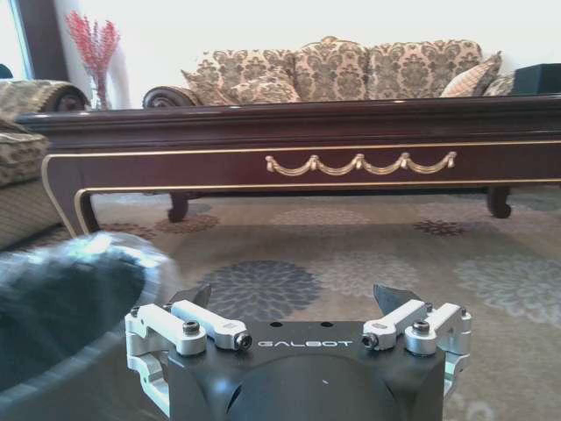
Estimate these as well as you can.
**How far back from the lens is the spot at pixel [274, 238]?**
1392 mm

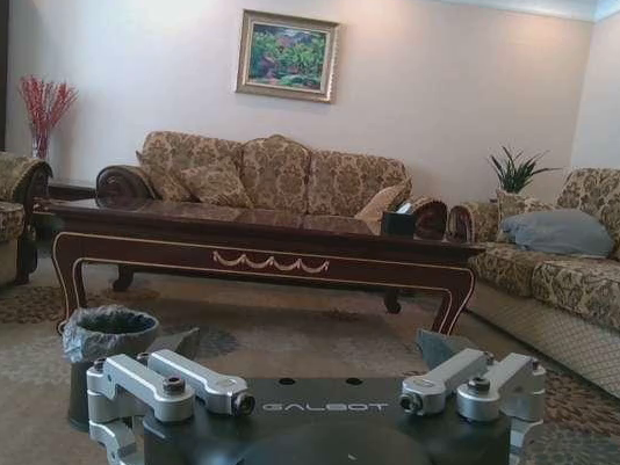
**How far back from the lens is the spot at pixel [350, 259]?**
1802 mm

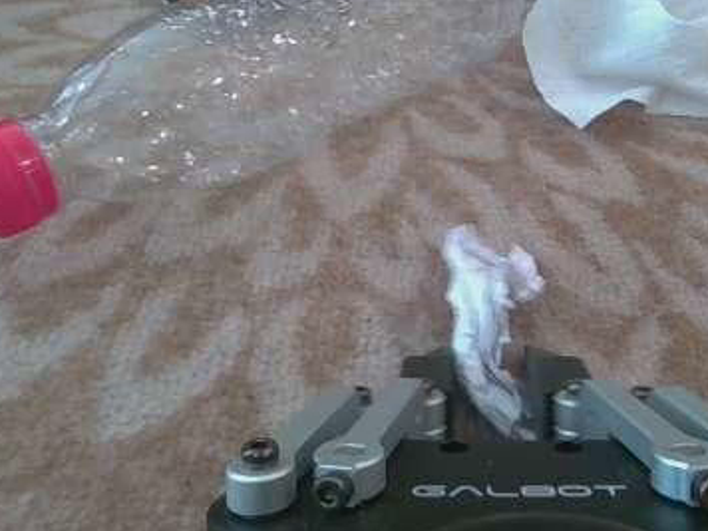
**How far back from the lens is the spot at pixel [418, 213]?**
272 mm

